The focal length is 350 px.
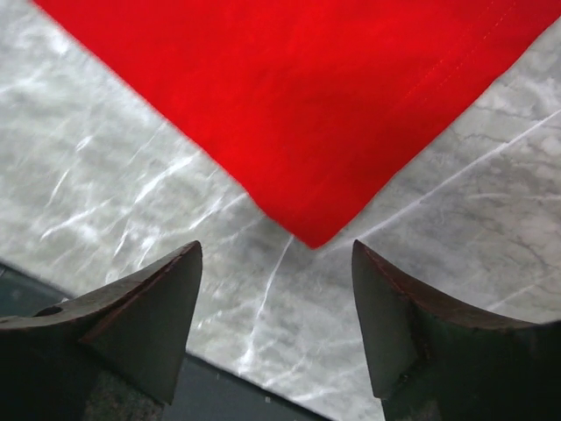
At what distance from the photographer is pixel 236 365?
218 mm

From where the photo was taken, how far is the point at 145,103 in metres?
0.155

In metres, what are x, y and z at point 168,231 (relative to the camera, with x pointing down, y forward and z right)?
(0.012, 0.182, -0.063)

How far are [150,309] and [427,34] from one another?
137mm

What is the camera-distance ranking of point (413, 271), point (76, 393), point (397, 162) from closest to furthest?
1. point (76, 393)
2. point (397, 162)
3. point (413, 271)

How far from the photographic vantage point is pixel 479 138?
0.481 ft

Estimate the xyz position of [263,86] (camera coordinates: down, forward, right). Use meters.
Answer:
(-0.052, 0.146, -0.010)

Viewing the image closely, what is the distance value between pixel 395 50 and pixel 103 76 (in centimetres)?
12.6

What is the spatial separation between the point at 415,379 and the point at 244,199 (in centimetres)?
11.6

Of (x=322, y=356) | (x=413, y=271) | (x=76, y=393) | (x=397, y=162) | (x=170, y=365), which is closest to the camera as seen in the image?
(x=76, y=393)

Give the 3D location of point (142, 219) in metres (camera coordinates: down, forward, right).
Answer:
(0.006, 0.181, -0.076)

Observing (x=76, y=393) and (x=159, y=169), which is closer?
(x=76, y=393)

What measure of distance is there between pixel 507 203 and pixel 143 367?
0.161m

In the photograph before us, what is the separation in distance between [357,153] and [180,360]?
109mm

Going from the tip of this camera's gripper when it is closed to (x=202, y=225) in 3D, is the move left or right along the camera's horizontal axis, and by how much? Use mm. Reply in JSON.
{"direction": "left", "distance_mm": 38}

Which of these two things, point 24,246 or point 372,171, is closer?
point 372,171

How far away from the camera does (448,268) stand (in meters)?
0.174

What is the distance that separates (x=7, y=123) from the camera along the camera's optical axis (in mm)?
166

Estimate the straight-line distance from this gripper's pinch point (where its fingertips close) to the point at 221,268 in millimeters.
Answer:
52

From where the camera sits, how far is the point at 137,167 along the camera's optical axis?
16.9 centimetres

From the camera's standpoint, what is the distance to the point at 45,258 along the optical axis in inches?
7.82

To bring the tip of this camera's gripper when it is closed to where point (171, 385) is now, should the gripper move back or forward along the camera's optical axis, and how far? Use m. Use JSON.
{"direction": "back", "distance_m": 0.038}

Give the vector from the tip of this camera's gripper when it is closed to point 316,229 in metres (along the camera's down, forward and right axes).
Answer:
(-0.008, 0.023, 0.020)

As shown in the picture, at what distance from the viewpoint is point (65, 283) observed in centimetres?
20.5

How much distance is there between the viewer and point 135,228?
0.184m

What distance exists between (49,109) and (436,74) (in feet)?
0.572

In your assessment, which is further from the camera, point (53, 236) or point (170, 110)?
point (53, 236)
